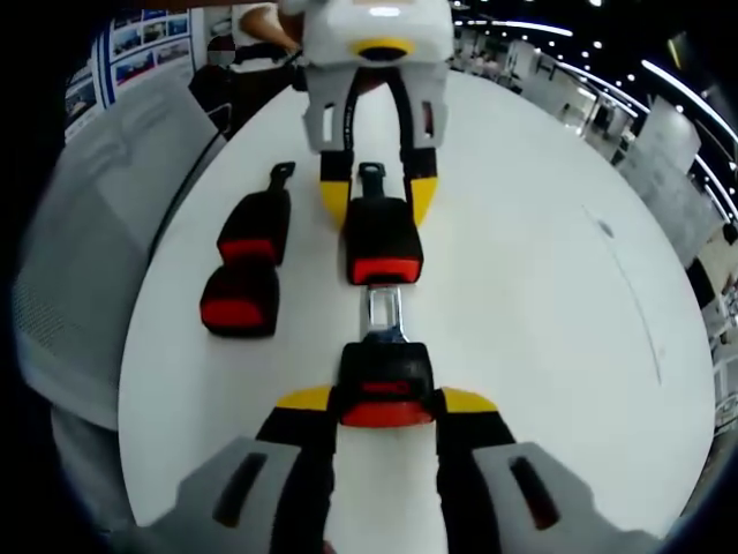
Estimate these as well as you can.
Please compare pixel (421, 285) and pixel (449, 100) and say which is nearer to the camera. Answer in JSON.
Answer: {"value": "pixel (421, 285)"}
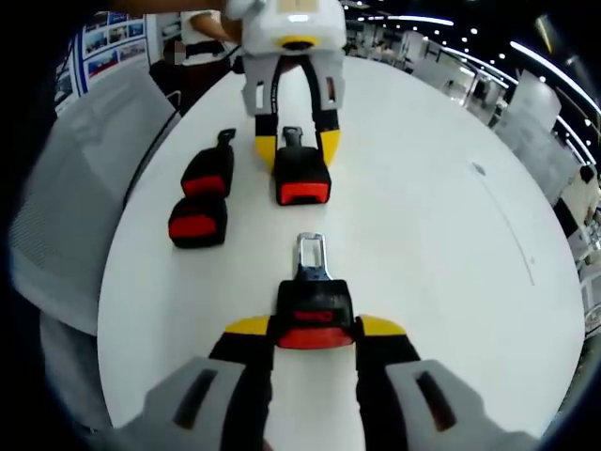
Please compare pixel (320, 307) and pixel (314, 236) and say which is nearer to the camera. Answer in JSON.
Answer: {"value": "pixel (320, 307)"}
